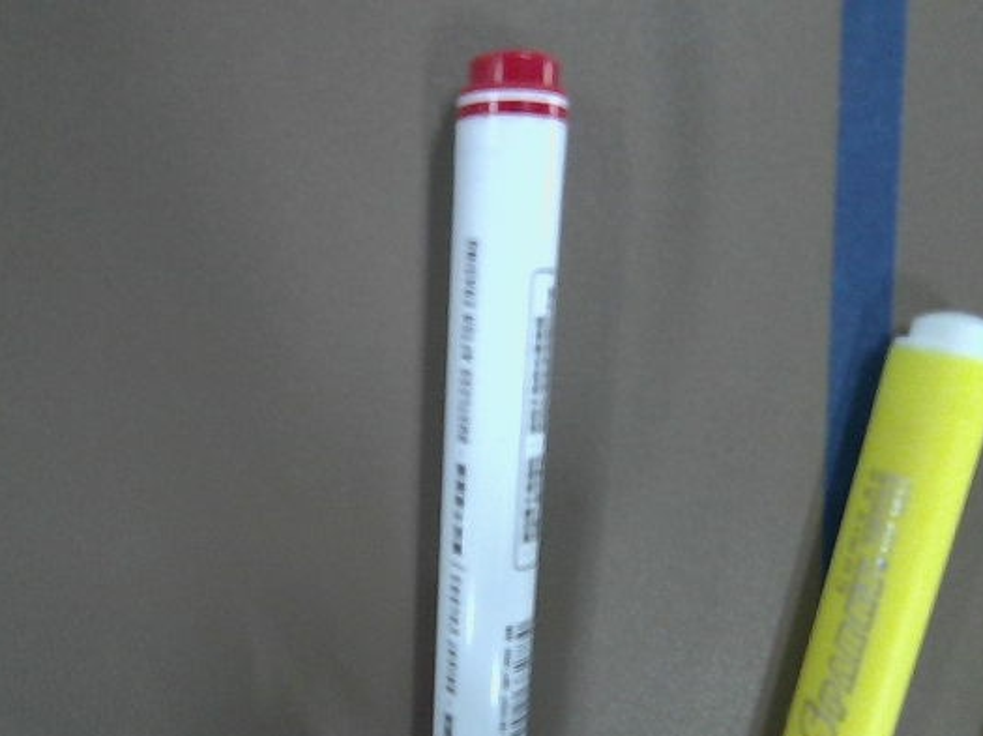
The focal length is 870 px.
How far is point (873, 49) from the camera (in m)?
0.130
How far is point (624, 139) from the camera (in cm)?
13.2
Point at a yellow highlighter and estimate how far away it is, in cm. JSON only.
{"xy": [860, 637], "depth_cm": 13.7}
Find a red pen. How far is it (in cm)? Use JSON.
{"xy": [495, 469], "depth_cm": 12.9}
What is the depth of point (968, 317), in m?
0.128
